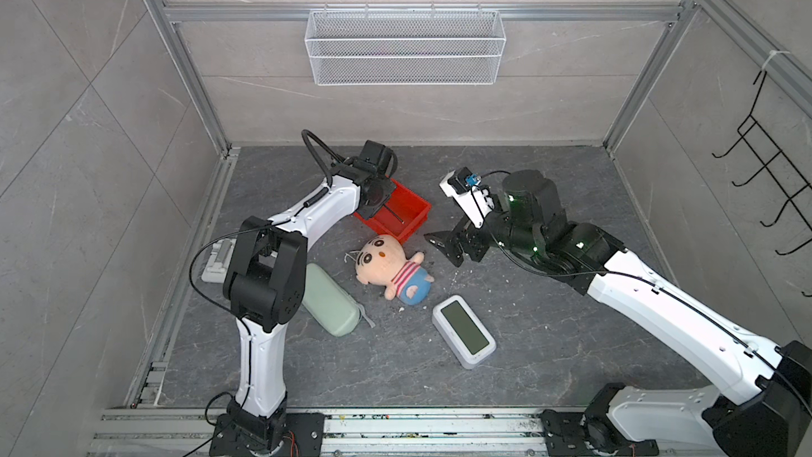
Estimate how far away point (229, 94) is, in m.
1.13
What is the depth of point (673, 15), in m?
0.95
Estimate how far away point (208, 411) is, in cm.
75.9
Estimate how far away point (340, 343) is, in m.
0.86
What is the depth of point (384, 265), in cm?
88.5
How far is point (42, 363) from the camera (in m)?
0.65
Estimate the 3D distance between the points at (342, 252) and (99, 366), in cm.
51.5
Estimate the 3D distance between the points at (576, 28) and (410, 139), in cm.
54.1
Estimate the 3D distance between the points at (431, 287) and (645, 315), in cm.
49.2
